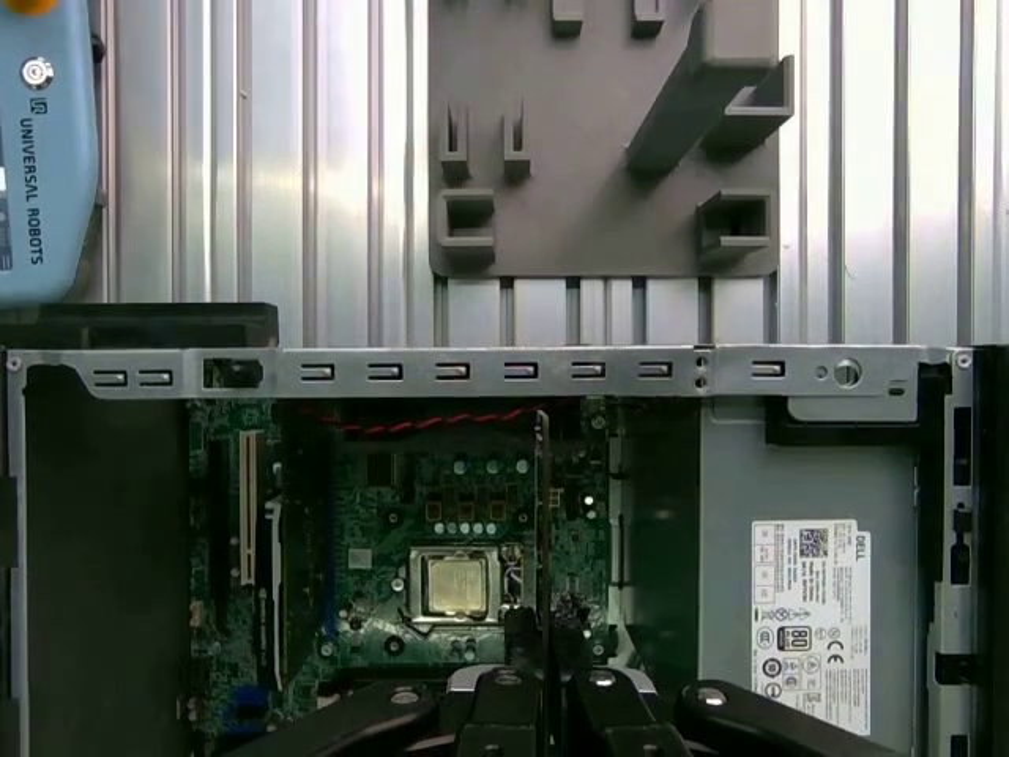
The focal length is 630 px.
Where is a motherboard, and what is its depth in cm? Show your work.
Location: (366, 548)
Edges: (190, 578), (608, 576)
Apparent span = sqrt((608 - 190)^2 + (578 - 576)^2) = 418 px
Physical span ≈ 24.2 cm
Depth = focal length * physical span / apparent span = 630 * 24.2 / 418 = 36.5 cm
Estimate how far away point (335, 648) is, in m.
0.360
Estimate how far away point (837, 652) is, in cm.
21.9
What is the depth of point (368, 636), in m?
0.360
